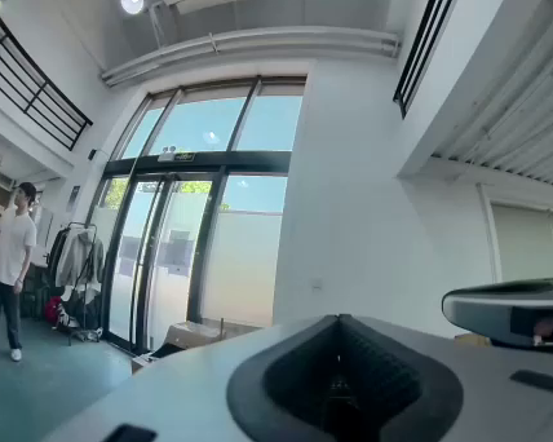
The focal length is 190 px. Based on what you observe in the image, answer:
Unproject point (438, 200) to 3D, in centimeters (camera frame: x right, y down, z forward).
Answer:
(166.1, -21.8, 155.6)

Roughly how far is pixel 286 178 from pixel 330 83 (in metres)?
1.567

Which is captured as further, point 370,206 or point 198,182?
point 198,182

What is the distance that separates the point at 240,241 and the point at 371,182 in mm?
1532

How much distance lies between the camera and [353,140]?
196.9cm

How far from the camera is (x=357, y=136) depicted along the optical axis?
6.479ft

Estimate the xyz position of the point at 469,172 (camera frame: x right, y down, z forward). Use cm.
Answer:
(214.3, -58.1, 147.3)

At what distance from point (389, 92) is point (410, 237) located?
2.116 meters

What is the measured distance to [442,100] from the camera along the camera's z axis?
85.7cm

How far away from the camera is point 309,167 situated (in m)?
1.966

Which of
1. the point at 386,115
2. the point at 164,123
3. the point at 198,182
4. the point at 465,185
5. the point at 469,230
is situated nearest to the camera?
the point at 469,230

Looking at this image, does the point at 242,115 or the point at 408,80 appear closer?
the point at 408,80

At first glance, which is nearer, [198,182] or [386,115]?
[386,115]

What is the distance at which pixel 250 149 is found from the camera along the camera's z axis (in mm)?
2557

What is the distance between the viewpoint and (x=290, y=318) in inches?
61.81

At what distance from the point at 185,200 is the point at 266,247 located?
130.6 cm

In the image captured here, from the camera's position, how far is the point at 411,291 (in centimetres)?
137.3

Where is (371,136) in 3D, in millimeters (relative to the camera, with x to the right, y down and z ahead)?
(1047, -997, 1940)

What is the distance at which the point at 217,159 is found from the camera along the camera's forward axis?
8.392ft

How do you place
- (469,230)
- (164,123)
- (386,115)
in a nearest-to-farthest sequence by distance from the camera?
1. (469,230)
2. (386,115)
3. (164,123)

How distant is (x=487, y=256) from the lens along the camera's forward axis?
1.248 meters

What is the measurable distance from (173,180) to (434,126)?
309.9 cm

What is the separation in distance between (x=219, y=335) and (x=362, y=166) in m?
2.109
